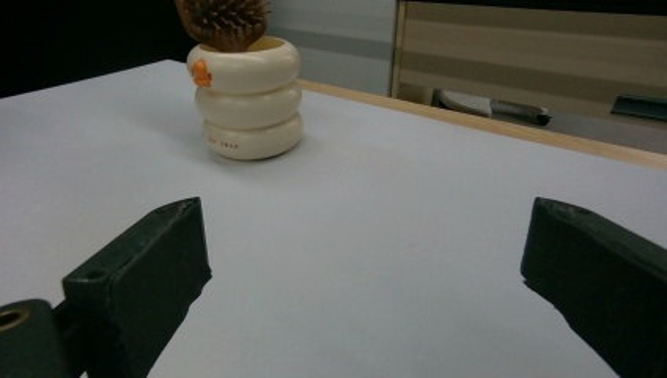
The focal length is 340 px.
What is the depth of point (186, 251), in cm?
8.0
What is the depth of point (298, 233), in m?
0.25
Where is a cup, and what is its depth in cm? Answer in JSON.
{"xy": [246, 98], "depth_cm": 29.9}
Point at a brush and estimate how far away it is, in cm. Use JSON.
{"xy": [224, 24], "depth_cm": 30.5}
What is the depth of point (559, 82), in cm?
119.2
